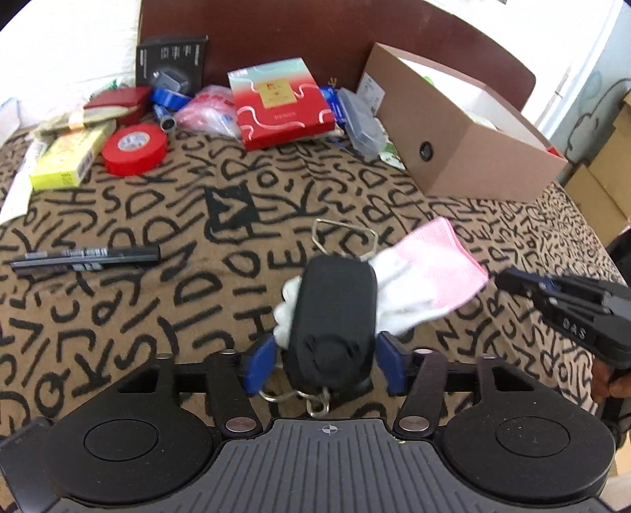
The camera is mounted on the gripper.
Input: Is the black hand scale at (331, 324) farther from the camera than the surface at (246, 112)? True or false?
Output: false
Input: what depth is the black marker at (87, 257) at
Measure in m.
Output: Depth: 0.164m.
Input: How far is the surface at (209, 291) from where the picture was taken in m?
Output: 0.195m, roughly.
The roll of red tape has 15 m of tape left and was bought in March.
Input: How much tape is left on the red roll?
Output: The red roll has 15 m of tape left.
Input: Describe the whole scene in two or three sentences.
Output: A brown cloth printed with black letters is spread out, and a black device with metal loops lies on it next to a white and pink cloth item, close to a gripper's jaws. Behind them are a black marker, a roll of red tape, a yellow box, a red box and an open brown box, in front of a dark wooden board. At the right, a hand holds another black gripper-like tool.
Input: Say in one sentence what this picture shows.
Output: A black gripper reaches toward a black handheld device with a metal hook, lying on a letter-patterned cloth with a marker, tape, boxes and other small items around it.
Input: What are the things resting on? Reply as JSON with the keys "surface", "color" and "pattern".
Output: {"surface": "cloth", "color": "brown", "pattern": "black letters"}
